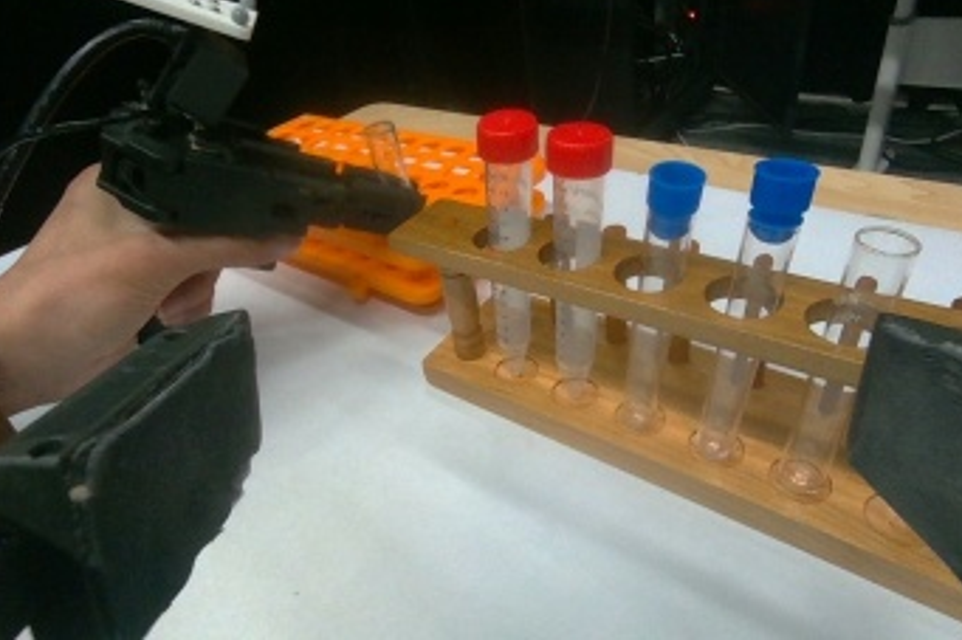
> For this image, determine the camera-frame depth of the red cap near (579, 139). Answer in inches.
7.3
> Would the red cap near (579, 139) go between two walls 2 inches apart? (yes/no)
Yes
